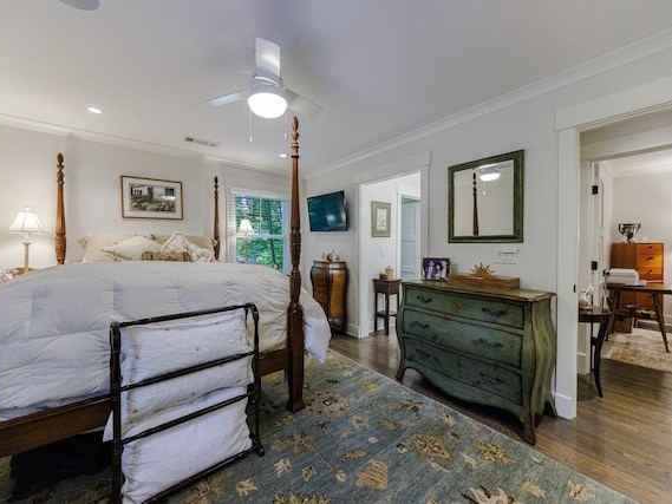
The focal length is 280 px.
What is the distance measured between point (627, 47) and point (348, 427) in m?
3.06

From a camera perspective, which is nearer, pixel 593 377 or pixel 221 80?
pixel 221 80

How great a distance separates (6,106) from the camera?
253cm

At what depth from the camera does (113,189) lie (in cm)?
334

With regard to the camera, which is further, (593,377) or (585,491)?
(593,377)

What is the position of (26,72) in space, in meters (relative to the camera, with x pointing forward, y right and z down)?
(2.01, -2.28, -1.32)

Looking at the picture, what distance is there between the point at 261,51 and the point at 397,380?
277 cm

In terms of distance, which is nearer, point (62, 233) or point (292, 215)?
point (292, 215)

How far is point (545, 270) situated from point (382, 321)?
8.29ft

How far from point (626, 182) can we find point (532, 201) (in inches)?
166

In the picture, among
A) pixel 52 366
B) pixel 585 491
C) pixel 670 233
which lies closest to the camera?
pixel 52 366

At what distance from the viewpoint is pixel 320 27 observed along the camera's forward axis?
5.27ft

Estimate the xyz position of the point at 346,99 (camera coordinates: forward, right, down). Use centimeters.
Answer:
(244, 9, -133)

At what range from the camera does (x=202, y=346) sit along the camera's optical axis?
1.48 meters

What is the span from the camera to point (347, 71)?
2.03 metres

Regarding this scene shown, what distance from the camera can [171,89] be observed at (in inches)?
88.8

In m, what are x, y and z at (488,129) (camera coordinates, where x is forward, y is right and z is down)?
(2.56, 1.37, -1.11)

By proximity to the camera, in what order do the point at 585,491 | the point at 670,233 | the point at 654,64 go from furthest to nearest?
the point at 670,233
the point at 654,64
the point at 585,491

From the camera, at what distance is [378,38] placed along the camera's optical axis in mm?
1700

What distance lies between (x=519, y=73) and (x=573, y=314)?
5.98 feet

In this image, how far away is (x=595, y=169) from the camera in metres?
3.07

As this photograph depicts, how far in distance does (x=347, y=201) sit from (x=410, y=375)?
244cm

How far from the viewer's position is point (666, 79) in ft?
5.67
